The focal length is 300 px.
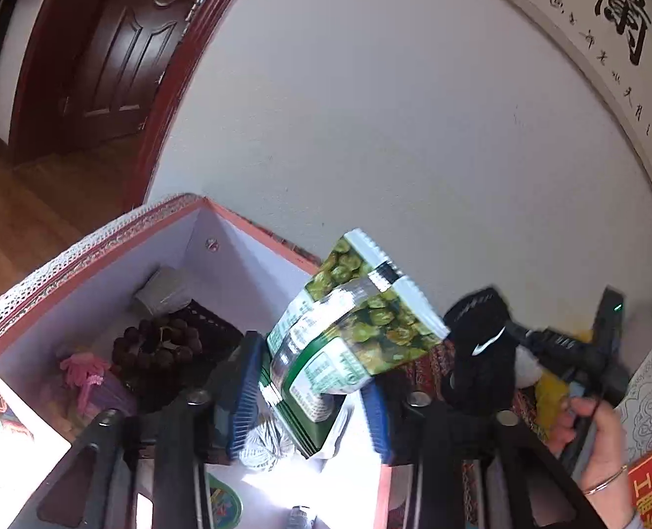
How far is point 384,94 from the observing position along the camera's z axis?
0.613 metres

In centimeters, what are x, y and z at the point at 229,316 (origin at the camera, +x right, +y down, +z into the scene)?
(-13.9, 7.5, 42.0)

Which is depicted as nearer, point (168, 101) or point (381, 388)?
point (381, 388)

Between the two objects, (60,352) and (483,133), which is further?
(483,133)

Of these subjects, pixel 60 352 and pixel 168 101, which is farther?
pixel 168 101

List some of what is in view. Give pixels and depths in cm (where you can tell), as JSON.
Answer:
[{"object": "calligraphy scroll", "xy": [639, 41]}, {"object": "grey roll", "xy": [166, 295], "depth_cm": 33.0}, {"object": "small dark bottle", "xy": [299, 519], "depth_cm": 22.7}, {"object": "open box", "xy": [72, 263]}, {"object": "green snack packet", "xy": [344, 321]}, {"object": "dark red door", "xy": [116, 59], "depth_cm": 101.3}]

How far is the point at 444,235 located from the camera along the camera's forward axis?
0.743m

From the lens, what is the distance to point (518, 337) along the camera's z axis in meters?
0.350

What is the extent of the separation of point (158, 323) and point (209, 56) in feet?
2.161

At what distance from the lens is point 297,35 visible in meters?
0.561

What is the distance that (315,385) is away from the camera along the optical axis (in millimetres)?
94

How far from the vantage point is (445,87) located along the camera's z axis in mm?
585

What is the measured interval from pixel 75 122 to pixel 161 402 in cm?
161.1

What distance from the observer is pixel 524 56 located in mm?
504

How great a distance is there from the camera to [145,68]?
128.4 centimetres

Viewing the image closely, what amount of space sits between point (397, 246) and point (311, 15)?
2.050ft

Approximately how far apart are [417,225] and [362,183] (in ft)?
0.572

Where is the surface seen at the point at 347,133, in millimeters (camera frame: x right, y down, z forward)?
(54, -304, 663)
